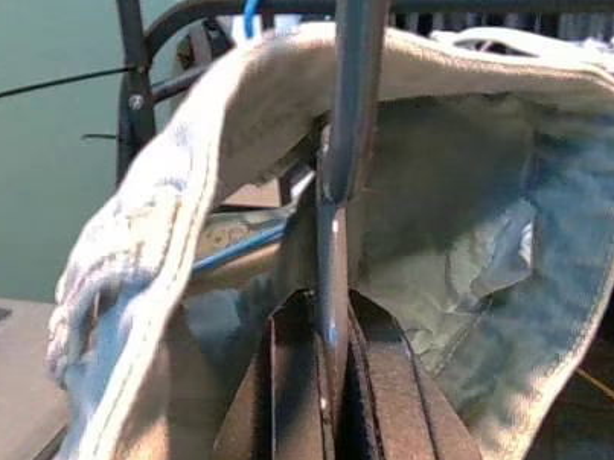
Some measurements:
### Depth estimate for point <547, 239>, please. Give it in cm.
14.1 cm

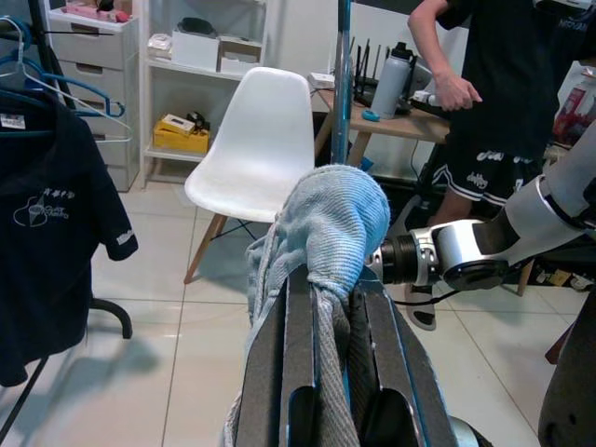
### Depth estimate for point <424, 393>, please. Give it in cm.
6.6 cm

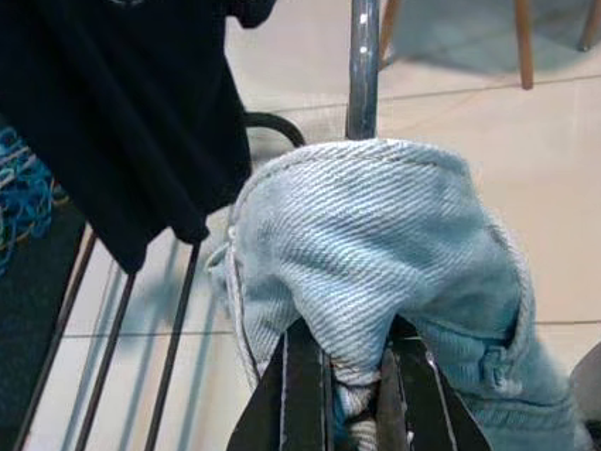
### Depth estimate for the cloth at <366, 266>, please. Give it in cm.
8.5 cm

